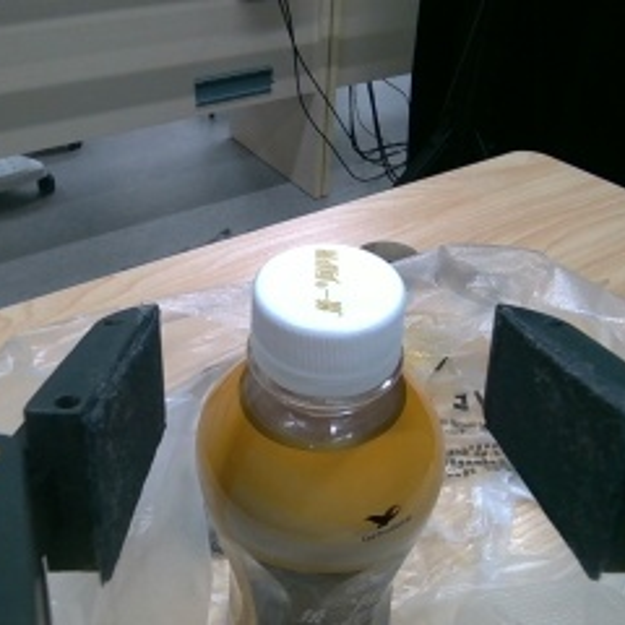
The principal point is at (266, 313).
Question: Estimate the camera-relative 3D coordinates of the bottle. Units: cm. Axes: x right, y up, z backward.
Answer: (1.1, -3.0, -11.3)

